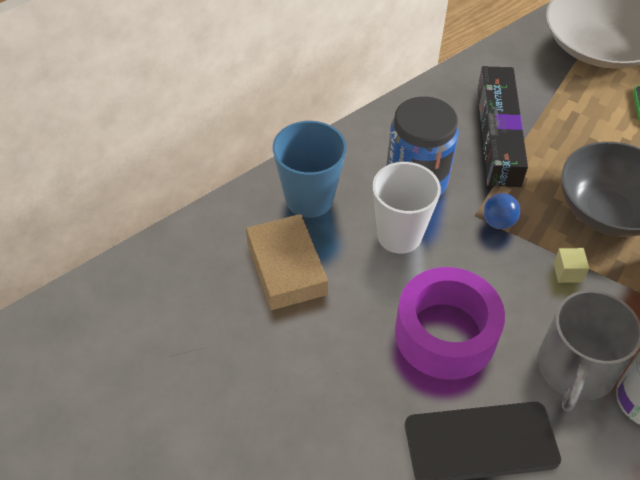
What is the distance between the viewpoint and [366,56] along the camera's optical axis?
1.61 m

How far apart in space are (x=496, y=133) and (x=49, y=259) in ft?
2.67

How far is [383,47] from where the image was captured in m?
1.63

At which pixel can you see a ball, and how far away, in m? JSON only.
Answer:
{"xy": [501, 211], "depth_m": 0.932}

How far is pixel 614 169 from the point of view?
3.288ft

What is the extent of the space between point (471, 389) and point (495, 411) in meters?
0.04

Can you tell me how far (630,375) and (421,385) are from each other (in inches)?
8.15

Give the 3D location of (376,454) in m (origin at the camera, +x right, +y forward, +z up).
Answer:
(0.056, 0.793, -0.212)

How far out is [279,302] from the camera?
885mm

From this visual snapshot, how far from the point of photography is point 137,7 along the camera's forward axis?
1169mm

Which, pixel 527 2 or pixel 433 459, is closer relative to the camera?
pixel 433 459

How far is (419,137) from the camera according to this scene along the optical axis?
90.3 centimetres

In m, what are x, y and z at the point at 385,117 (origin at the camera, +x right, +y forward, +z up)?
(0.088, 1.079, 0.165)

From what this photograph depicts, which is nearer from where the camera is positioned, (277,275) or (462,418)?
(462,418)

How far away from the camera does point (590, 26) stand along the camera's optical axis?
119.2cm

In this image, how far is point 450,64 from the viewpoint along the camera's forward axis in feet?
3.76

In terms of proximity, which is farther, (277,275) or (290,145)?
(290,145)

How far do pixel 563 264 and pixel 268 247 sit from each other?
1.089 feet

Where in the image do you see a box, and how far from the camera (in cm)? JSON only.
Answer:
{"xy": [286, 262], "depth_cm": 89.7}
